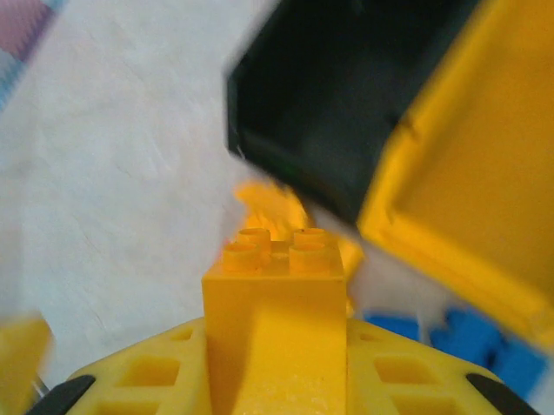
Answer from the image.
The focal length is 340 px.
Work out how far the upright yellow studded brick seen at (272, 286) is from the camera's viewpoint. about 67 mm
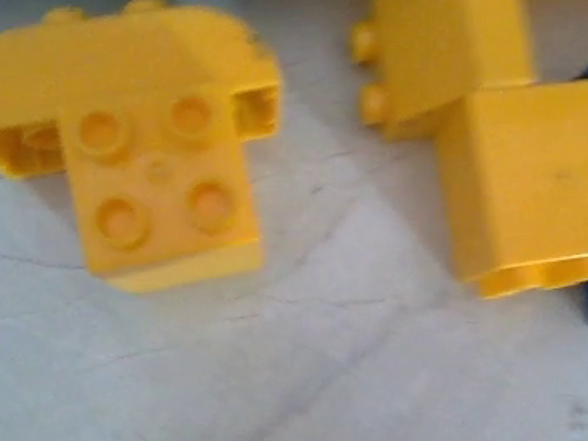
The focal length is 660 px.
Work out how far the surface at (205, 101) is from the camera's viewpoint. about 126 mm
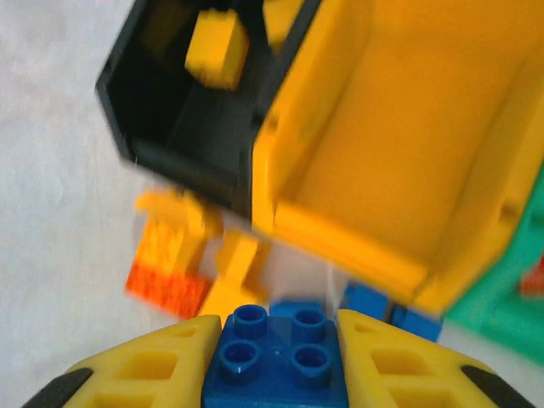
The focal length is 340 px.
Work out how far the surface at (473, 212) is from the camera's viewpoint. about 166 mm
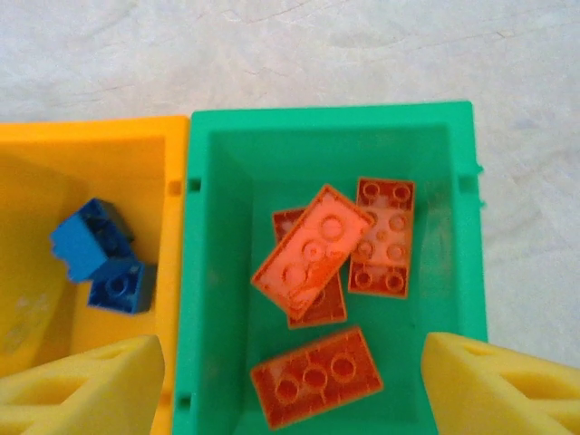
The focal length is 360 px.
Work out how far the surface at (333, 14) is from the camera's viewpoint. about 242 mm
